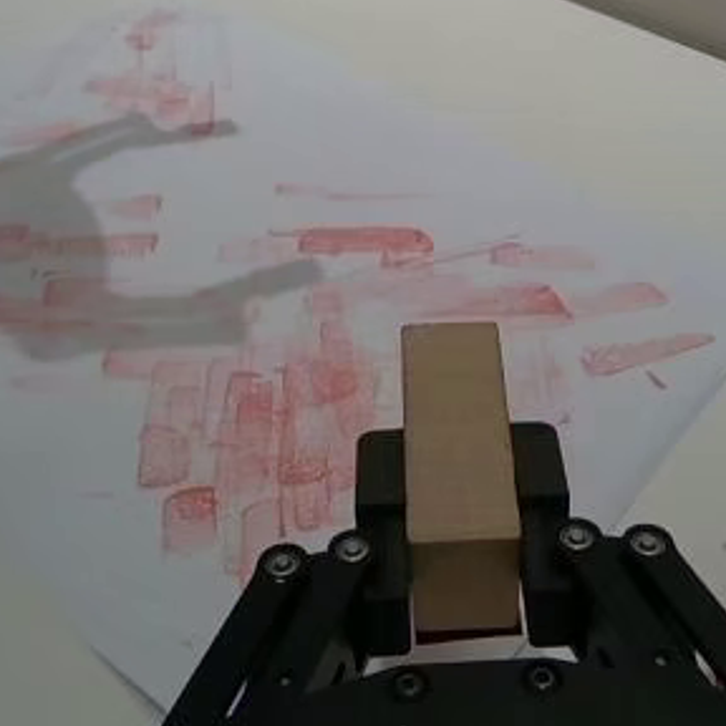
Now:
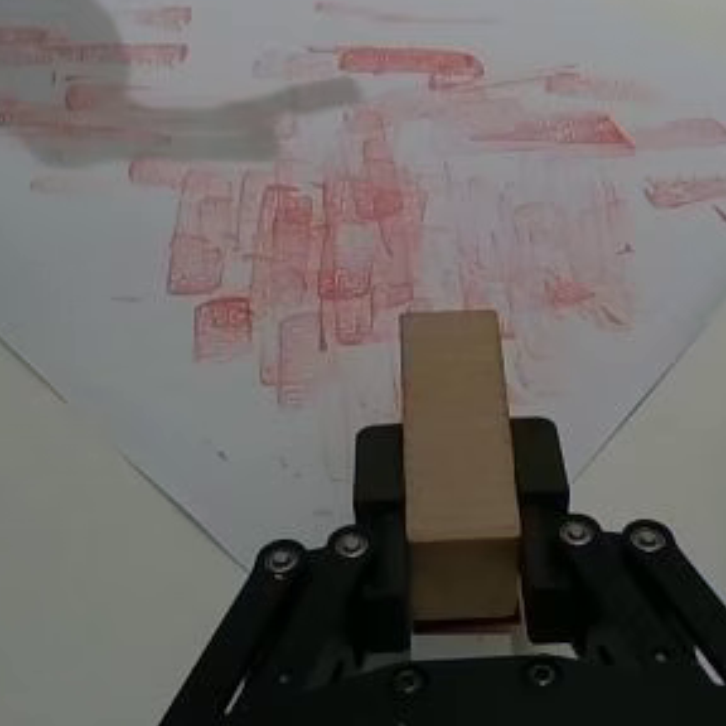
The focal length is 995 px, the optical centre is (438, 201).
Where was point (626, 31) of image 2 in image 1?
[566, 198]
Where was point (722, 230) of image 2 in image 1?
[655, 395]
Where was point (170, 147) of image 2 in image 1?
[141, 338]
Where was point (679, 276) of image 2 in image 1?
[614, 443]
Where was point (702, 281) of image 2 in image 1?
[636, 447]
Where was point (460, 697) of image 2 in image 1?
on the gripper
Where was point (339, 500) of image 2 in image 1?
hidden
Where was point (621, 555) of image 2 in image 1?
on the gripper
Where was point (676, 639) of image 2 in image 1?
on the gripper
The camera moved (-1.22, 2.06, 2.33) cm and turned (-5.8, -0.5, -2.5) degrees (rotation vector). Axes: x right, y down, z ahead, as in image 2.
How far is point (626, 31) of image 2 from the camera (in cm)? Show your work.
Same point in image 1: (566, 198)
Lens distortion: small
Corrected for the turn = (566, 198) rotated by (5.8, 0.5, 2.5) degrees = (578, 103)
Shift in y = 103 - 31 = 72 px
Pixels from centre = 103 - 201 = -98 px
Depth = (focal length * move down - pixels from centre * move ahead) / shift = (995 * 2.06 - (-98) * 2.33) / 72 = (2049.7 - (-228.34)) / 72 = 2278.04 / 72 = 31.6 cm
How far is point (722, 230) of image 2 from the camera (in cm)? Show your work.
Same point in image 1: (655, 395)
Lens distortion: small
Corrected for the turn = (655, 395) rotated by (5.8, 0.5, 2.5) degrees = (654, 302)
Shift in y = 302 - 230 = 72 px
Pixels from centre = 302 - 201 = 101 px
Depth = (focal length * move down - pixels from centre * move ahead) / shift = (995 * 2.06 - 101 * 2.33) / 72 = (2049.7 - 235.33) / 72 = 1814.37 / 72 = 25.2 cm
